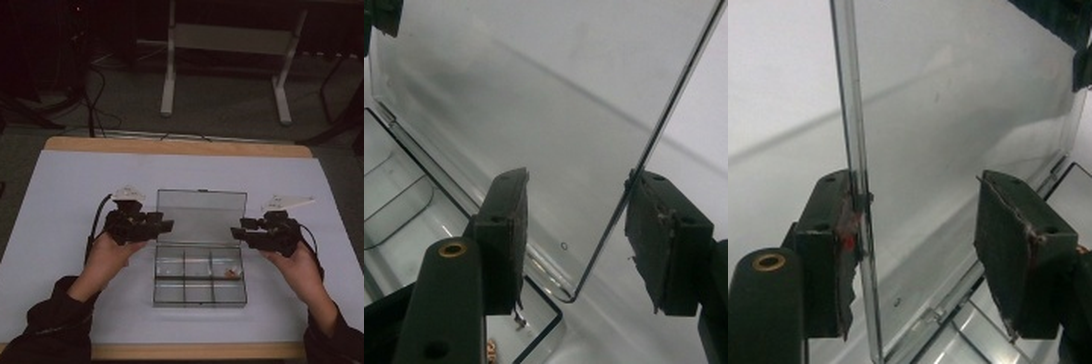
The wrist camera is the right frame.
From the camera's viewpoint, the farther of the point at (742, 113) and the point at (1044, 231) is the point at (742, 113).
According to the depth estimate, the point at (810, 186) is 20.8 cm from the camera.
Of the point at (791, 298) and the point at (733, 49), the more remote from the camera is the point at (733, 49).
